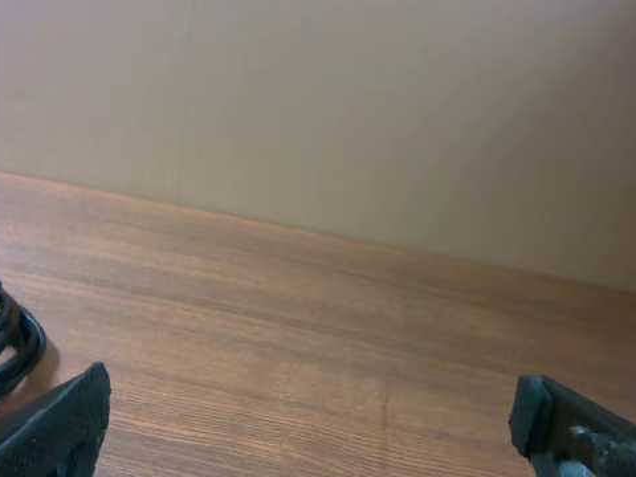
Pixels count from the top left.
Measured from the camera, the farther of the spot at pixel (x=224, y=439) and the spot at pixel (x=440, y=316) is the spot at pixel (x=440, y=316).
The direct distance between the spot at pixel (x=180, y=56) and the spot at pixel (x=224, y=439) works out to 46.9 cm.
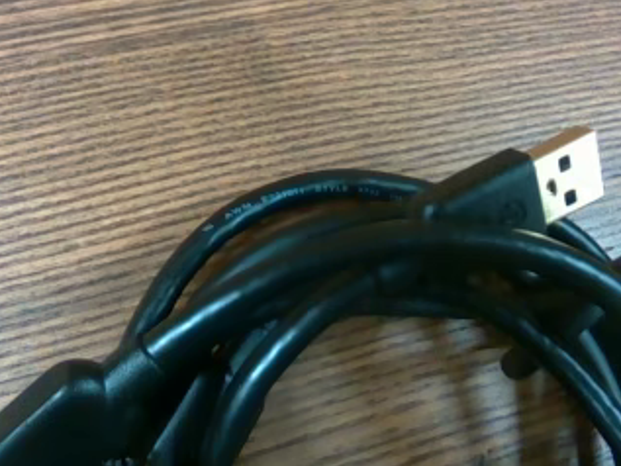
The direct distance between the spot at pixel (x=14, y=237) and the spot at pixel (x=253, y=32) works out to 6.3 cm.
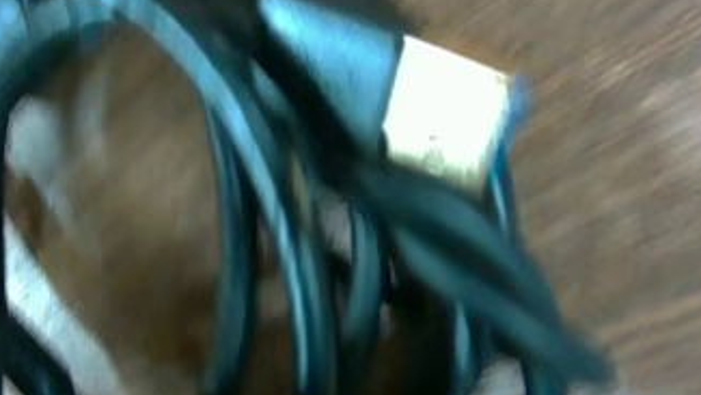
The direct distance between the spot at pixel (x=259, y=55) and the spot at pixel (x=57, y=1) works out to 4.0 cm.
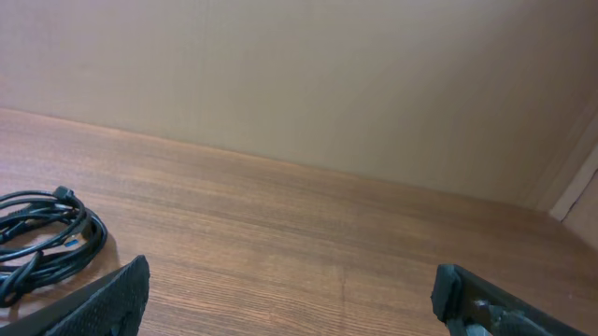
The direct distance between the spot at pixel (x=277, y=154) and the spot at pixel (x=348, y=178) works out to 15.5 cm.
